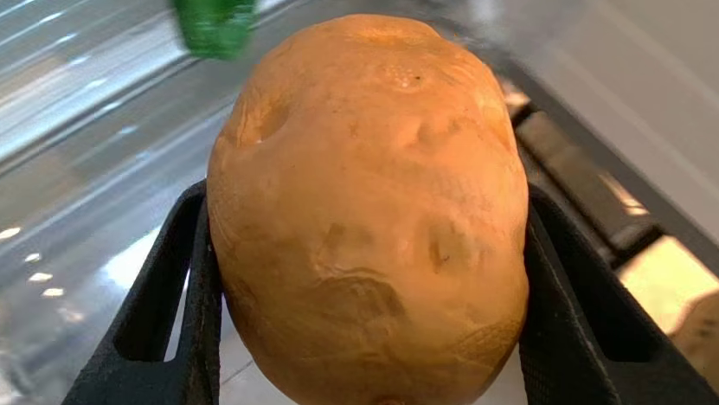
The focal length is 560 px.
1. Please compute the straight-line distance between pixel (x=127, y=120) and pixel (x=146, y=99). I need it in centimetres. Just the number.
2.6
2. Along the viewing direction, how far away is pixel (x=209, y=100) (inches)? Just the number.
19.0
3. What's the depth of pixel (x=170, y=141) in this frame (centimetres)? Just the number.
46.6
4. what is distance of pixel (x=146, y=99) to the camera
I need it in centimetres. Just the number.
47.2
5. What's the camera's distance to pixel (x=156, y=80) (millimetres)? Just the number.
479
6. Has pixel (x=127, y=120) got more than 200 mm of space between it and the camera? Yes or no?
yes
